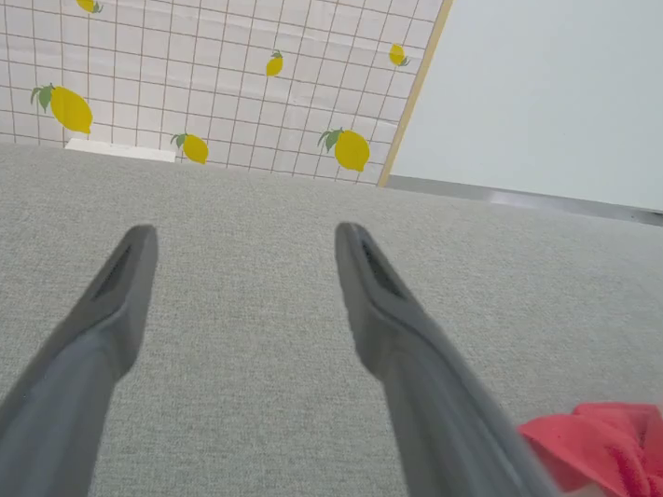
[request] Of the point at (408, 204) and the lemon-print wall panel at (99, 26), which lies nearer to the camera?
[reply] the point at (408, 204)
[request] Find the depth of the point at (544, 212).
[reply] roughly 0.563m
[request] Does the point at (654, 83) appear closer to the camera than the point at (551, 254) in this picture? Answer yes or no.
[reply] no
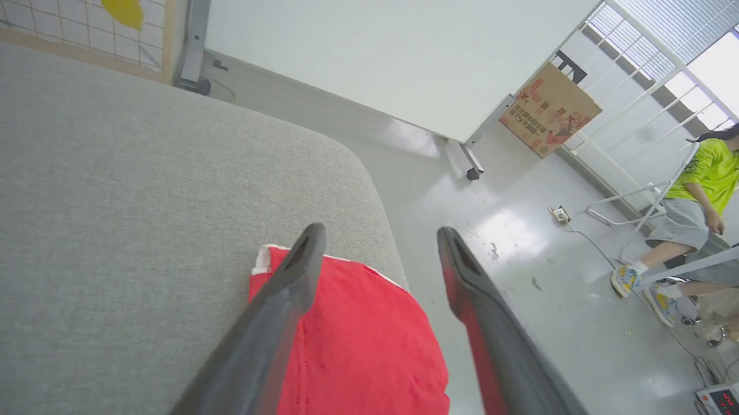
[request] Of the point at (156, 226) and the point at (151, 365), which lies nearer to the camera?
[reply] the point at (151, 365)
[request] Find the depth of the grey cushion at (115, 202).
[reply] roughly 0.195m
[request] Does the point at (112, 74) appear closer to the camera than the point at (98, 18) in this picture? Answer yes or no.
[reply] yes
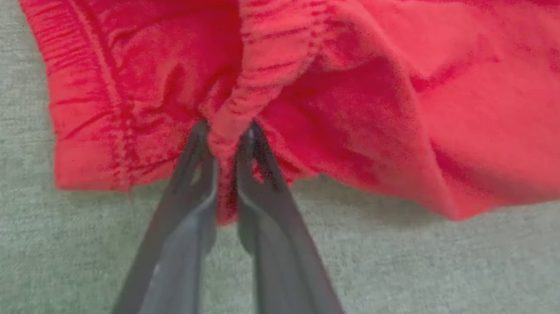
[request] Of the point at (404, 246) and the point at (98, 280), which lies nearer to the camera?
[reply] the point at (98, 280)
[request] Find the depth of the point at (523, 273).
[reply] roughly 0.175m
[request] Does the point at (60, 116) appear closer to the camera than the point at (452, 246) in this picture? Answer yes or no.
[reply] yes
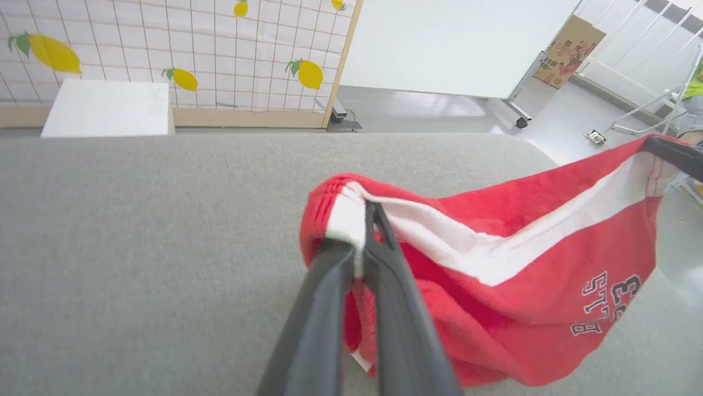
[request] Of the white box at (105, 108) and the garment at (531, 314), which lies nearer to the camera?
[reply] the garment
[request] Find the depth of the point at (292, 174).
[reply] roughly 0.335m
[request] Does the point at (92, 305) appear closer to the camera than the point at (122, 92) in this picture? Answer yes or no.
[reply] yes
